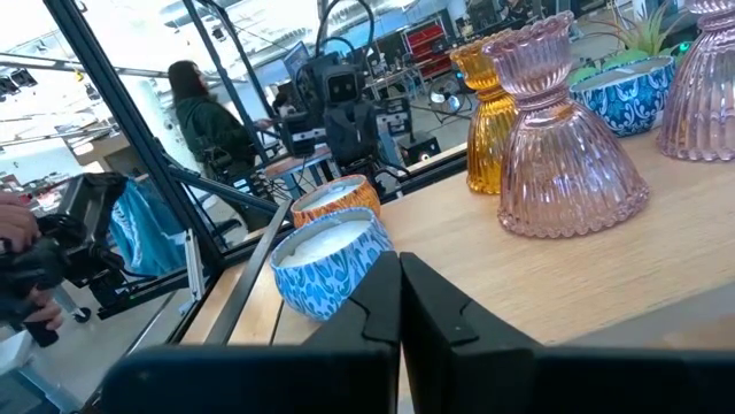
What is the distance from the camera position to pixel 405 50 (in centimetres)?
371.2

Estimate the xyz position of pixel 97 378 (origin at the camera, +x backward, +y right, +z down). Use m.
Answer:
(-2.460, -1.788, 1.155)

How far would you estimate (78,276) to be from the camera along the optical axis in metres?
0.76

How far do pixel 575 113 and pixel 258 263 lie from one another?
0.17 meters

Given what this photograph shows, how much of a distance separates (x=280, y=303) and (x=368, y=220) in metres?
0.07

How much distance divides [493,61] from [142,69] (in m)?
4.11

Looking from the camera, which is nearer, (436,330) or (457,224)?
(436,330)

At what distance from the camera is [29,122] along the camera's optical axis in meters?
3.48

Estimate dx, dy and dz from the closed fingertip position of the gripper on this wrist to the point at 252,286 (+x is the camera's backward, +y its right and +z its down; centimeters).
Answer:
(-6.7, -6.4, 2.0)

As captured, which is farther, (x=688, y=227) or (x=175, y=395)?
(x=688, y=227)

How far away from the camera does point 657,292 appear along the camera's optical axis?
12.3 centimetres

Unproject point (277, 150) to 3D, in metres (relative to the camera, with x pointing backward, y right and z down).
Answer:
(-2.327, -0.551, -0.343)

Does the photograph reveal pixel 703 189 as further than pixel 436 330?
Yes

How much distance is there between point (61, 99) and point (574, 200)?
4658 millimetres

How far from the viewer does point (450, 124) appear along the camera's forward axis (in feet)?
13.25

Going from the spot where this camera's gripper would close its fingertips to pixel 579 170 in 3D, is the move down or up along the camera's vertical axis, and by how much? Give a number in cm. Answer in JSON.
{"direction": "up", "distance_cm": 3.4}

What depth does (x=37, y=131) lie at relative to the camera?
3.51 m

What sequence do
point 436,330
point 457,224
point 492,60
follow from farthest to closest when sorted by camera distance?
point 457,224 > point 492,60 > point 436,330

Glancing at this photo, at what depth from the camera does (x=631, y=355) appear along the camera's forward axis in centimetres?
3.5

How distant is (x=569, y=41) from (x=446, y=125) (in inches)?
157.86

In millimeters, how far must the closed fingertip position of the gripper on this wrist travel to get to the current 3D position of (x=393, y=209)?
181

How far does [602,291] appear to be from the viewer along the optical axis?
0.13m

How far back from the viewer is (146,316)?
3.12 metres

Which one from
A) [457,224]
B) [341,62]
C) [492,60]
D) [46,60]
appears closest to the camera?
[492,60]

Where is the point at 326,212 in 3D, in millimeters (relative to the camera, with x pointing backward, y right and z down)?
(-240, -25, 4)

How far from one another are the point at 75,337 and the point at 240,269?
3650mm

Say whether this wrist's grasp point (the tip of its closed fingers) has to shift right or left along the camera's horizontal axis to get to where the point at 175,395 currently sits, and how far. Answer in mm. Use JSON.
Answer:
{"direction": "left", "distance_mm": 28}
